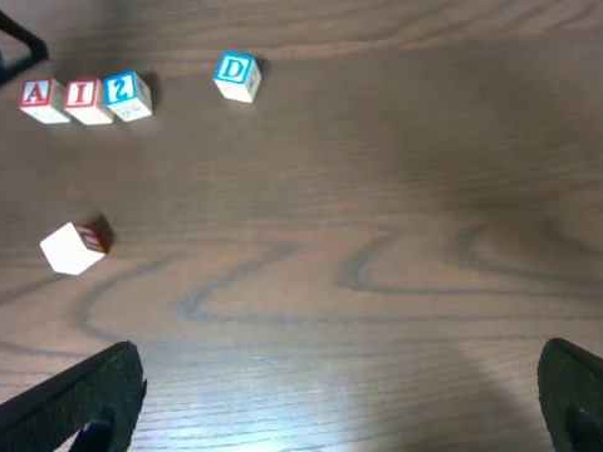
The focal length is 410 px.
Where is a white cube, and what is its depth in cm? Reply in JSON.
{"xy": [70, 245], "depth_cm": 33.6}
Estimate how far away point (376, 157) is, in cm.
36.6
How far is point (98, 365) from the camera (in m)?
0.08
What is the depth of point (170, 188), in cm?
37.3
